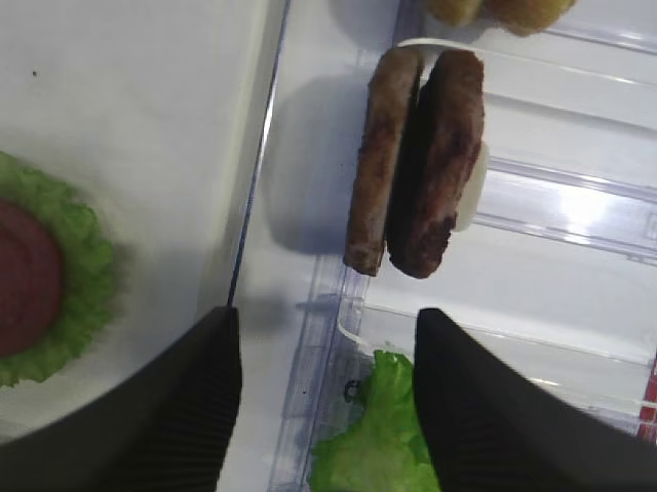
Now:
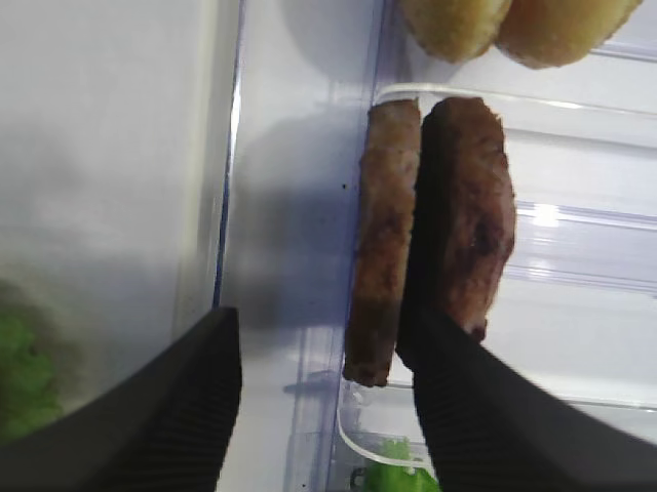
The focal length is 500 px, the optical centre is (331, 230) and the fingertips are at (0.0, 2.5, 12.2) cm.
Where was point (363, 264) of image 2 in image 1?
[363, 158]
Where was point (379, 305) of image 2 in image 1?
[373, 192]
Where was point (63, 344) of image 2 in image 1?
[121, 245]
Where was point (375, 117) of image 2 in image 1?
[385, 56]
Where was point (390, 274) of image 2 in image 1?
[383, 165]
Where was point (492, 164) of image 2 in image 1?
[469, 89]
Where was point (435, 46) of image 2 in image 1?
[439, 8]
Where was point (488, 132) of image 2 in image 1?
[470, 69]
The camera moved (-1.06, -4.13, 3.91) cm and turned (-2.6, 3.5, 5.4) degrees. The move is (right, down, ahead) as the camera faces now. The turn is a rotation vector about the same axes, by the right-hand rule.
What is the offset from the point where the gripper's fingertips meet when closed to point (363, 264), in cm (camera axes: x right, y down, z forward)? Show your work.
In image 1: (363, 158)
Lens distortion: small
Corrected for the turn = (363, 158) rotated by (2.6, -3.5, -5.4) degrees = (325, 134)
Disparity in y = 134 - 264 = -130 px
Pixels from centre = 134 - 230 = -96 px
Depth = (focal length · move down - pixels from centre · move ahead) / disparity = (500 · (-4.13) - (-96) · 3.91) / (-130) = (-2065 - (-375.36)) / (-130) = -1689.64 / (-130) = 13.0 cm
Right of the camera = (x - centre x) · depth / focal length = (363 - 331) · 13.0 / 500 = 0.8 cm
Down from the camera = (y - centre y) · depth / focal length = (264 - 230) · 13.0 / 500 = 0.9 cm
Offset = (right, down, depth) - fingertips = (0.8, 0.9, 13.0) - (0.0, 2.5, 12.2) = (0.8, -1.6, 0.8) cm
Between the fingers? maybe
